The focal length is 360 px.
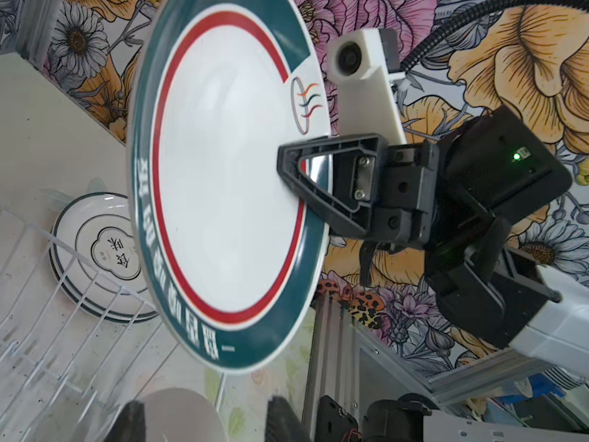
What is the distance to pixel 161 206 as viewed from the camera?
0.433ft

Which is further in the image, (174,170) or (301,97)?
(301,97)

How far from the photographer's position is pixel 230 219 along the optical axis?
0.19 metres

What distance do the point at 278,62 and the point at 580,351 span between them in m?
0.32

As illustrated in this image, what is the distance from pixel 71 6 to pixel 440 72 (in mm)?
601

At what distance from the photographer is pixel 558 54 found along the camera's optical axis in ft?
1.78

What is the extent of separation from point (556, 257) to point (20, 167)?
812 mm

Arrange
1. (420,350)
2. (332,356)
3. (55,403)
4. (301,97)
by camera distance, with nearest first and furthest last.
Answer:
(301,97) → (55,403) → (332,356) → (420,350)

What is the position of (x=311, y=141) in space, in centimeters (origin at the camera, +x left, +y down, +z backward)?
(-0.8, -4.7, -23.9)

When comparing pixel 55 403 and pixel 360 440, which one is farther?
pixel 360 440

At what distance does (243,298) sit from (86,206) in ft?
1.17

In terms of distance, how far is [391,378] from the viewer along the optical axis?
770 millimetres

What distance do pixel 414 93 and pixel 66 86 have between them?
0.62m

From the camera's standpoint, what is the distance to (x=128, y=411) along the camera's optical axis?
0.08 meters

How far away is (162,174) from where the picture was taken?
13.4 centimetres

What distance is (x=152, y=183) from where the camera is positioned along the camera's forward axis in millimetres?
119

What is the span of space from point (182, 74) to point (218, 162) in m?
0.05

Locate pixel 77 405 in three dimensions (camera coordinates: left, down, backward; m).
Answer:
(0.219, 0.175, -0.331)

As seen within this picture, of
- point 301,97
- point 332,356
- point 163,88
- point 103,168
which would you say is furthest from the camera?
point 332,356

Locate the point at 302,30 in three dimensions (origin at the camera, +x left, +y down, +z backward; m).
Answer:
(-0.002, -0.102, -0.215)

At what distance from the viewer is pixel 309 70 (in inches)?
9.19

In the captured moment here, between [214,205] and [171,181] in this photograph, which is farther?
[214,205]

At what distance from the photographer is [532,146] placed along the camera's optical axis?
0.30m
